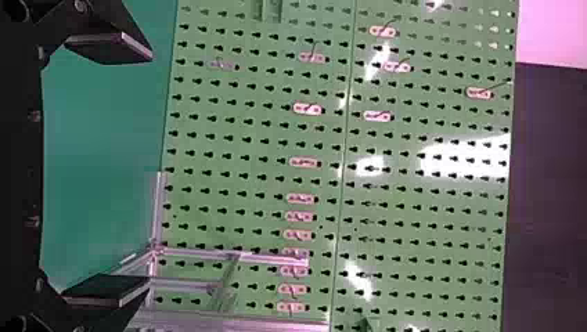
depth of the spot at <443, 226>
The spot at <443, 226> sits about 85.1 cm away.

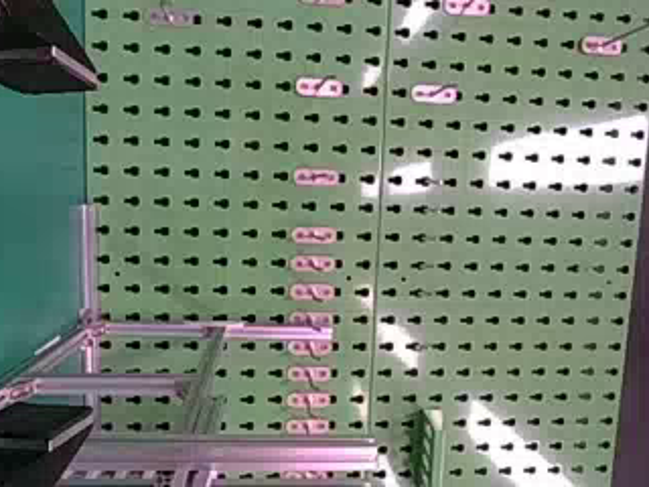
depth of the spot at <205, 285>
The spot at <205, 285> sits about 74.5 cm away.

